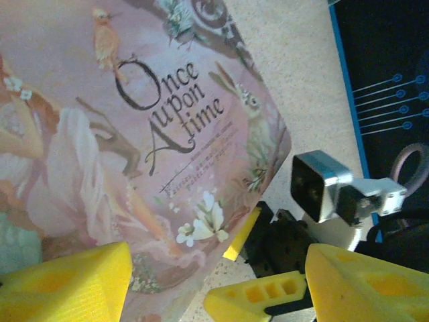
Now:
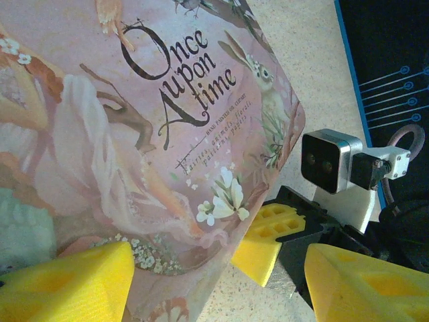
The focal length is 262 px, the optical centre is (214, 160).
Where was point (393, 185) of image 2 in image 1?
hidden
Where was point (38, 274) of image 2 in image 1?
on the gripper
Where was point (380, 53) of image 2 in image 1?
[374, 60]
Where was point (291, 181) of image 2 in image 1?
[280, 195]
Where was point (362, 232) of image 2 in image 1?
hidden
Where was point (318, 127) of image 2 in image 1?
[308, 138]
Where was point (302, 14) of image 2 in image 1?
[295, 24]
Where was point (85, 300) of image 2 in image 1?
on the gripper
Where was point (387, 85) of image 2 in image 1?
[379, 92]
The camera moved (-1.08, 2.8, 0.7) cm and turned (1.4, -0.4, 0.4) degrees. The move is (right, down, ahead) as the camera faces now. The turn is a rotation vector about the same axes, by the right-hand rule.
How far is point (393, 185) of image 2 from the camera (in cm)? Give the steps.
Match in image 1: hidden, so can't triangulate
Depth by eye ≈ 62.3 cm
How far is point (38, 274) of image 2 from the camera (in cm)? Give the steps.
Match in image 1: it moves with the camera, so can't triangulate
Depth by eye ≈ 6.8 cm
